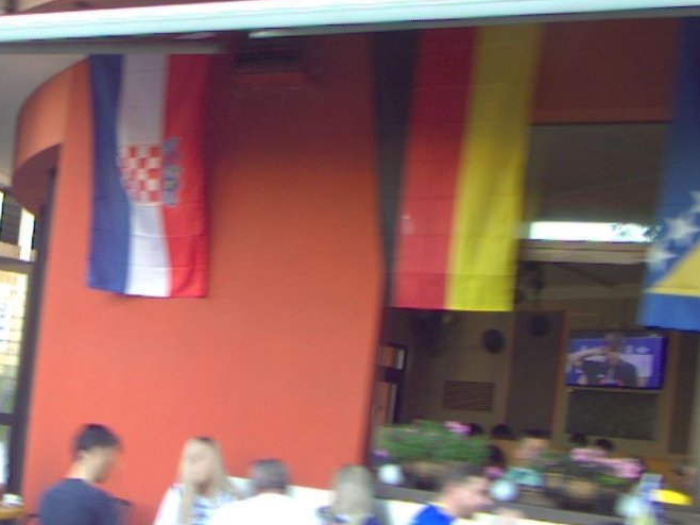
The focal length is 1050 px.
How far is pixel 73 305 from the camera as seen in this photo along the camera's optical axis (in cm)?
724

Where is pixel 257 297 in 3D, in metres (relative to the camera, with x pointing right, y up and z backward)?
(-0.56, -0.19, -6.53)

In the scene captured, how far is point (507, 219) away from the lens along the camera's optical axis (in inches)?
235

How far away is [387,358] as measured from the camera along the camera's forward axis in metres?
6.50

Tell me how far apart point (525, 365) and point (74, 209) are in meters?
9.25

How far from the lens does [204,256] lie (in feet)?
21.7

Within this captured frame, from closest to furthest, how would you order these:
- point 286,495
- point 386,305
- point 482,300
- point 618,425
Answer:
1. point 286,495
2. point 482,300
3. point 386,305
4. point 618,425

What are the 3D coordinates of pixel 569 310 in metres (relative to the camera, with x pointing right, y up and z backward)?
(2.84, -0.67, -15.23)

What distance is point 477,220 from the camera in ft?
19.5

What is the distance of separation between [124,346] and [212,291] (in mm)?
748

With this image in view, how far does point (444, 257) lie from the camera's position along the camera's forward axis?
599 cm

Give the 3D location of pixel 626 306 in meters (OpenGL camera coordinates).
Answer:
(3.42, -0.61, -14.76)

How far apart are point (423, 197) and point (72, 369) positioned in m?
2.70

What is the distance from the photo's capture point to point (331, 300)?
6.42 meters

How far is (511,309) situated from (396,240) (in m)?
0.70

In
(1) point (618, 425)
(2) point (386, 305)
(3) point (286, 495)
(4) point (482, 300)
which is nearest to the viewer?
(3) point (286, 495)

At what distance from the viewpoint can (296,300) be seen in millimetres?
6473

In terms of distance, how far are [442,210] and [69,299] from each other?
2.77 m

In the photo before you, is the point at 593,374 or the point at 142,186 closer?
the point at 142,186

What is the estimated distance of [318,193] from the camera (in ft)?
21.6

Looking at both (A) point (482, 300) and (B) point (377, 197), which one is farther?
(B) point (377, 197)

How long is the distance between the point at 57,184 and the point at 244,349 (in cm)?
221

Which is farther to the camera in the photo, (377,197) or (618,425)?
(618,425)
